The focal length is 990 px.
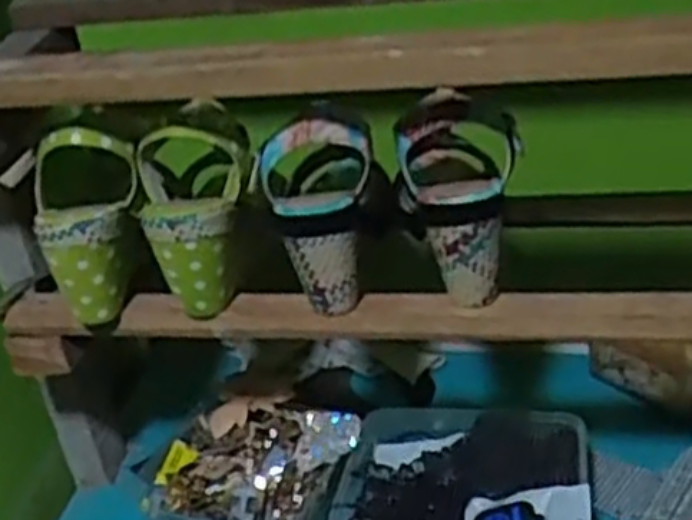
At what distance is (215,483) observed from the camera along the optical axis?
83.8cm

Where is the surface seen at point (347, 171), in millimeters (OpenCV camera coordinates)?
(1, -74, 836)

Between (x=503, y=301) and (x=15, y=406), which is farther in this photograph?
(x=15, y=406)

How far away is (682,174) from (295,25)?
33.0 cm

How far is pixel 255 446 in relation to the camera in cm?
87.7

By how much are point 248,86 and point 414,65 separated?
106mm

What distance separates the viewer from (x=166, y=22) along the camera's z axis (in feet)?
2.623

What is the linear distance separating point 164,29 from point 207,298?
0.232 meters

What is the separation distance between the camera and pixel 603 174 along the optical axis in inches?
31.43

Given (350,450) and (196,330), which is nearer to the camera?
(196,330)

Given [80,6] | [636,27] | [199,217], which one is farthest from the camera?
[80,6]

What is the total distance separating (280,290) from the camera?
77.0 centimetres

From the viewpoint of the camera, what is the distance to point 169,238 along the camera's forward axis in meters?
0.688

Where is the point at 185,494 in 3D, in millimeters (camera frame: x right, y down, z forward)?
(-135, 198, 828)

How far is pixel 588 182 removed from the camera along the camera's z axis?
0.819 meters

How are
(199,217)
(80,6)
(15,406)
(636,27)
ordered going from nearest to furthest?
(636,27) → (199,217) → (80,6) → (15,406)

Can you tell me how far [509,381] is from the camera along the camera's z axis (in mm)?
1032

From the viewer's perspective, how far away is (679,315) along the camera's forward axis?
0.655 metres

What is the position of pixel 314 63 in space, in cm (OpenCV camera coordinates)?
(-2.0, -12.1, 62.0)

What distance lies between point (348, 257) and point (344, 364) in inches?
15.03

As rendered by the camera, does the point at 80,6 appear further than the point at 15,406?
No

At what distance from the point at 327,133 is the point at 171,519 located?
1.190 ft

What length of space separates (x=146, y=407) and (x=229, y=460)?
0.248m
